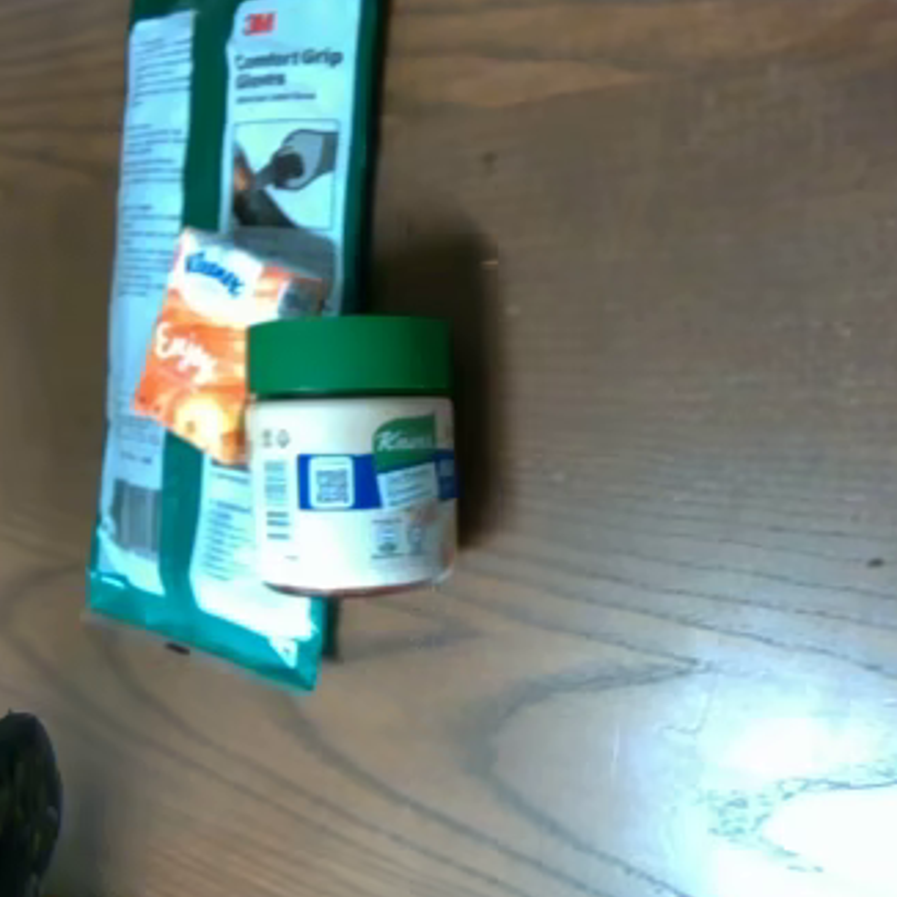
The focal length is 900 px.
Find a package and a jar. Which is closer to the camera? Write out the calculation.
Package: pixel (251, 70), depth ~ 33.4 cm
Jar: pixel (348, 372), depth ~ 26.3 cm
Compare the depths: 26.3 < 33.4
Closer: jar
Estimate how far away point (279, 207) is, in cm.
33.1
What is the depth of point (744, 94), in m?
0.255
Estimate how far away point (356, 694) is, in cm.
34.4
